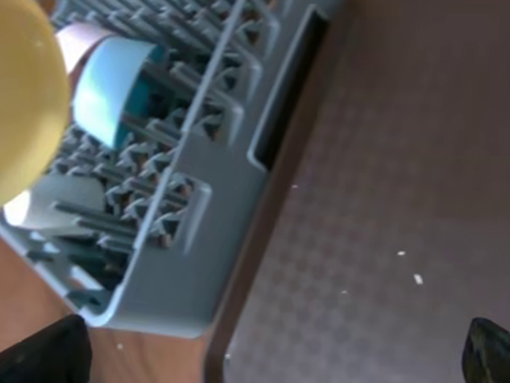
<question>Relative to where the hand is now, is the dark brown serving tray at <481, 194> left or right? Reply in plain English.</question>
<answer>To bring the tool in line with the dark brown serving tray at <481, 194>, nudge it right.</answer>
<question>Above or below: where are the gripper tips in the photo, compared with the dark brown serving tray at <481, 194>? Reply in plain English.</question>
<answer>The gripper tips appear below the dark brown serving tray at <481, 194> in the photo.</answer>
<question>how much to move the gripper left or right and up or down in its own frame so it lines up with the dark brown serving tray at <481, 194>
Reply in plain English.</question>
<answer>To line the gripper up with the dark brown serving tray at <481, 194> in its own frame, it should move 13.6 centimetres to the right and 4.3 centimetres down.</answer>
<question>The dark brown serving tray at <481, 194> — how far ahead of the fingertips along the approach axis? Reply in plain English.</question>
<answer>The dark brown serving tray at <481, 194> lies ahead of the gripper tips, along the gripper axis, by 18.4 centimetres.</answer>
